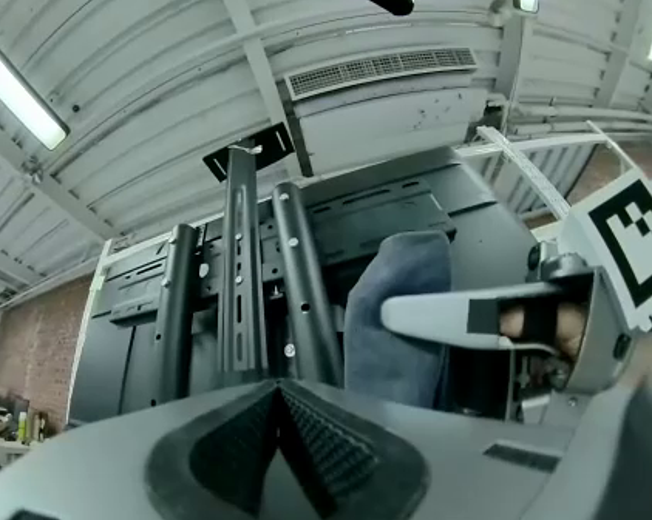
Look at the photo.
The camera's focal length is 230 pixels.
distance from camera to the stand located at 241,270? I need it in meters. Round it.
It's about 0.35 meters away.
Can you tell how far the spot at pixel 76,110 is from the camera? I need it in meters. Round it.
About 0.87 meters from the camera.
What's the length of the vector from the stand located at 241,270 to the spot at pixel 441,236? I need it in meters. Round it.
Estimated: 0.29 meters.
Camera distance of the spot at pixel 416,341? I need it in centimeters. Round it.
Looks like 15 centimeters.
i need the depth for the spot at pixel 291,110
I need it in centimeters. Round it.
It's roughly 134 centimeters from the lens.
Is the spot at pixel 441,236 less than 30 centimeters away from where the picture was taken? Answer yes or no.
Yes
